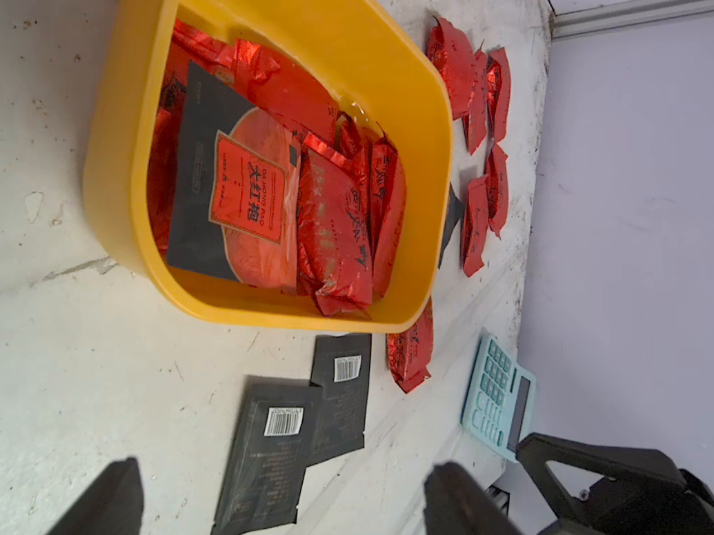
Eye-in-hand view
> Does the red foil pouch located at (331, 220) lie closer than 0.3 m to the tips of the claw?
Yes.
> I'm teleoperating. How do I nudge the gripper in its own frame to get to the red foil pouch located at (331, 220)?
0.023 m to the right, then 0.026 m down, then 0.169 m forward.
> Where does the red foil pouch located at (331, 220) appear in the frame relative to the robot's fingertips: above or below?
Above.
